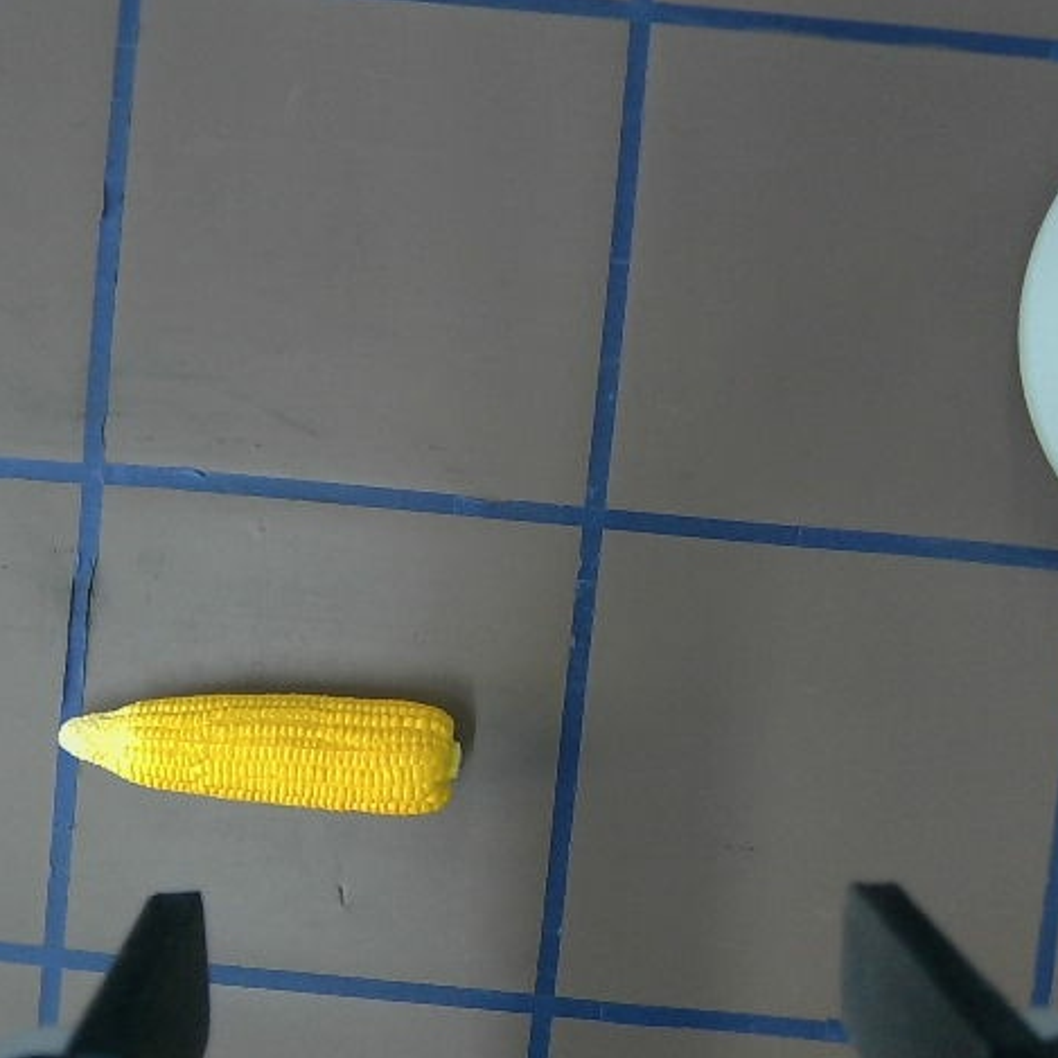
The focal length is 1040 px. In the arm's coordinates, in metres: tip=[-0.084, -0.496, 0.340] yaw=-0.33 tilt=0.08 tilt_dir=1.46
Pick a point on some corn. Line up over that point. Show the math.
Corn: pixel (341, 754)
Where the gripper would land: (474, 638)
Error right in the picture ≈ -0.060 m
Error up in the picture ≈ -0.045 m
Picture right, in the arm's axes = (cos(yaw), sin(yaw)) = (cos(-0.33), sin(-0.33)) = (0.946, -0.324)
Picture up, in the arm's axes = (-sin(yaw), cos(yaw)) = (0.324, 0.946)
Move = error right × picture right + error up × picture up = -0.060 × (0.946, -0.324) + (-0.045) × (0.324, 0.946) = (-0.071, -0.023) m
Goal = tip + move = (-0.084, -0.496) + (-0.071, -0.023) = (-0.155, -0.519) m
Length of the move = √((-0.071)² + (-0.023)²) = 0.075 m
Lined up before moving (within 0.02 m)? 0.075 ≥ 0.02, so no
